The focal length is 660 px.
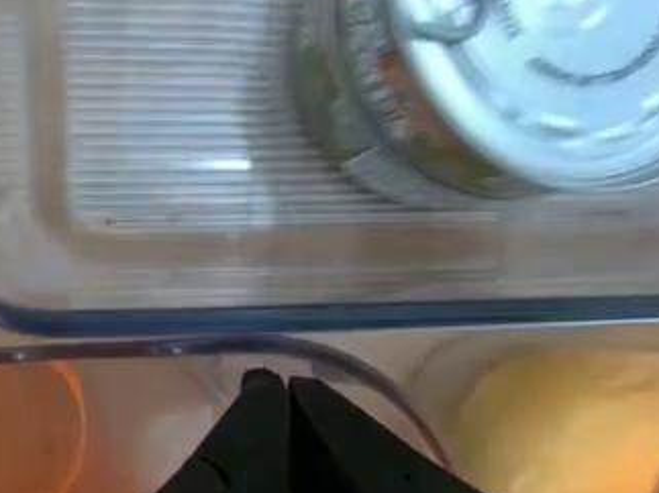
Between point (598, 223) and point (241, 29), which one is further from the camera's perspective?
point (598, 223)

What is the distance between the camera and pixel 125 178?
0.175 metres

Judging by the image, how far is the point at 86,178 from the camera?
17.1cm

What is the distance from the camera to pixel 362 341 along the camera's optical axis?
0.642 ft

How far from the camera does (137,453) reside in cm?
17.3

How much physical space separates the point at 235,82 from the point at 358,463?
13.6cm

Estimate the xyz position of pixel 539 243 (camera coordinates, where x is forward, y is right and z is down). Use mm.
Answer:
(216, 63, 0)

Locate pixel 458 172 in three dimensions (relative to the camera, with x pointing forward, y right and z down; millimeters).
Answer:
(144, 26, -15)

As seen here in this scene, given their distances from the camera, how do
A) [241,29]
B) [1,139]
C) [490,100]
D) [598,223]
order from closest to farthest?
[490,100]
[1,139]
[241,29]
[598,223]

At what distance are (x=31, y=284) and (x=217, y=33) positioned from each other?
86 mm

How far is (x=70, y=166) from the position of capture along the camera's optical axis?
0.170 meters

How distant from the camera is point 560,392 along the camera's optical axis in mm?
183

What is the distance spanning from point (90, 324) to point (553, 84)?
0.123m

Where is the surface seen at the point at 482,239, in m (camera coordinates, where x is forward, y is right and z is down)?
(0.210, 0.045, -0.002)

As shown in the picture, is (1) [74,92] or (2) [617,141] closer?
(2) [617,141]

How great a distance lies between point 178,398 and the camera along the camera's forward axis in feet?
0.581

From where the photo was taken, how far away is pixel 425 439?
0.656 ft

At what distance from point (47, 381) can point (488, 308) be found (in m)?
0.131

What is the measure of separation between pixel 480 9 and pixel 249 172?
0.078m

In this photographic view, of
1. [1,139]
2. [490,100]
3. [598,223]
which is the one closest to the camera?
[490,100]

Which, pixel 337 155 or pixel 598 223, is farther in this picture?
pixel 598 223

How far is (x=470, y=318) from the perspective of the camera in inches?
8.15

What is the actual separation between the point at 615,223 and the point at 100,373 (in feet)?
0.540
